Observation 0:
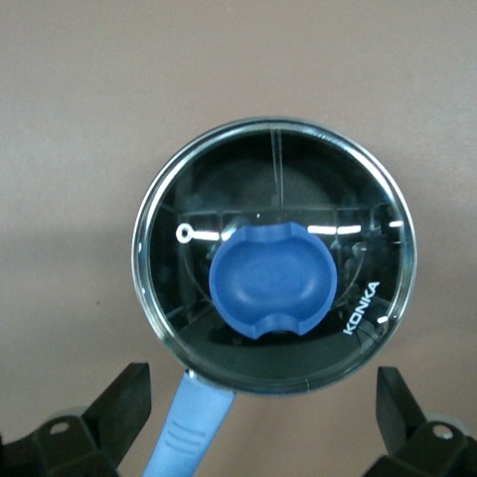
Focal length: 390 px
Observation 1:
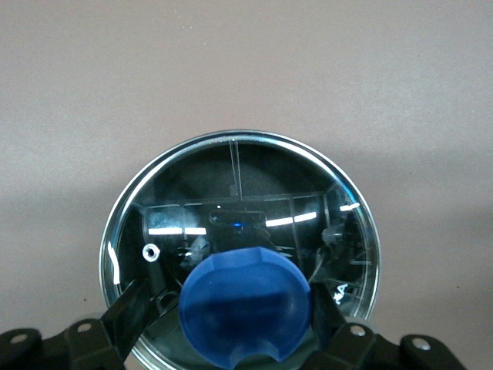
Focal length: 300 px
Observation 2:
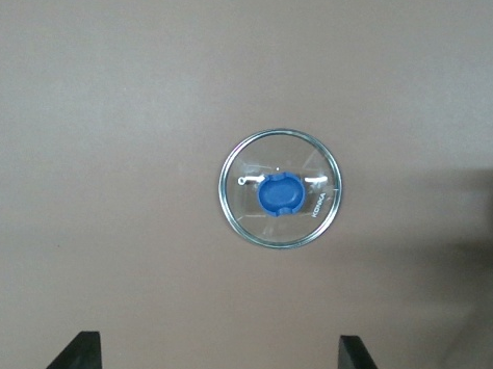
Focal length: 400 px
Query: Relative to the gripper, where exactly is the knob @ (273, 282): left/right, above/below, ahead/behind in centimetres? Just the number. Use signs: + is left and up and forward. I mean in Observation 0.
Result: -0.3, 4.0, 3.1
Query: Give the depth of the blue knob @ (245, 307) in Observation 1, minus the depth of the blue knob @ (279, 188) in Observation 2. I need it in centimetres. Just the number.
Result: -38.5
